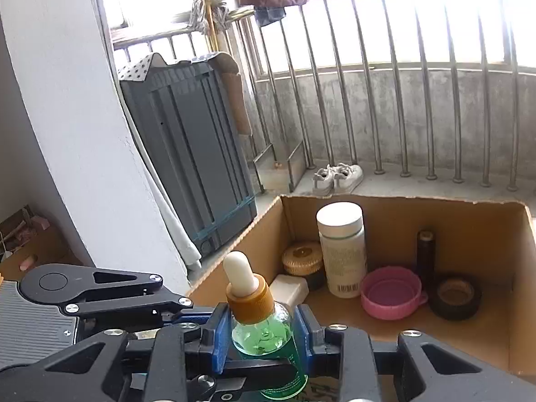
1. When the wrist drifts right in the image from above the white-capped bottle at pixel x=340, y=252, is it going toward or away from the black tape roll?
Toward
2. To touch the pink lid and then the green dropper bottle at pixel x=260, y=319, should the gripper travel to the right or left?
Left
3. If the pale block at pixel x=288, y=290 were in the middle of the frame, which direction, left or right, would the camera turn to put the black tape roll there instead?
Right
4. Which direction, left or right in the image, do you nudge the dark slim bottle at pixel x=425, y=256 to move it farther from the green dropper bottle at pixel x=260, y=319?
Right
